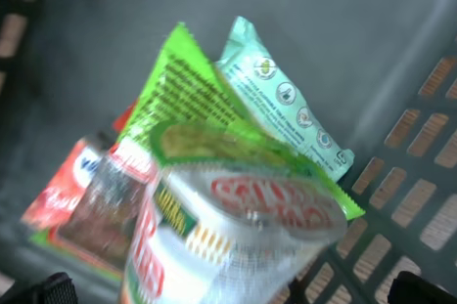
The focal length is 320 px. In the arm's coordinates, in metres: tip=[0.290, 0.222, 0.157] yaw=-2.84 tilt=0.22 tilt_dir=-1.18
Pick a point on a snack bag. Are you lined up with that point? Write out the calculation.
Snack bag: at (271, 97)
Going straight down, the gripper lands at: (237, 179)
Error right in the picture ~ 0.019 m
Error up in the picture ~ 0.058 m
Picture right, in the arm's axes = (cos(yaw), sin(yaw)) = (cos(-2.84), sin(-2.84)) = (-0.955, -0.297)
Picture up, in the arm's axes = (-sin(yaw), cos(yaw)) = (0.297, -0.955)
Move = error right * picture right + error up * picture up = 0.019 * (-0.955, -0.297) + 0.058 * (0.297, -0.955) = (-0.001, -0.061) m
Goal = tip + move = (0.290, 0.222) + (-0.001, -0.061) = (0.289, 0.161) m
Distance to move = sqrt((-0.001)**2 + (-0.061)**2) = 0.061 m
Lined up (within 0.02 m)? 0.061 >= 0.02, so no
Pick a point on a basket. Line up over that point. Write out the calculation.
Basket: at (417, 71)
Going straight down, the gripper lands at: (237, 179)
Error right in the picture ~ 0.116 m
Error up in the picture ~ 0.076 m
Picture right, in the arm's axes = (cos(yaw), sin(yaw)) = (cos(-2.84), sin(-2.84)) = (-0.955, -0.297)
Picture up, in the arm's axes = (-sin(yaw), cos(yaw)) = (0.297, -0.955)
Move = error right * picture right + error up * picture up = 0.116 * (-0.955, -0.297) + 0.076 * (0.297, -0.955) = (-0.088, -0.107) m
Goal = tip + move = (0.290, 0.222) + (-0.088, -0.107) = (0.202, 0.115) m
Distance to move = sqrt((-0.088)**2 + (-0.107)**2) = 0.139 m
Lined up to begin with (within 0.02 m)? 0.139 >= 0.02, so no
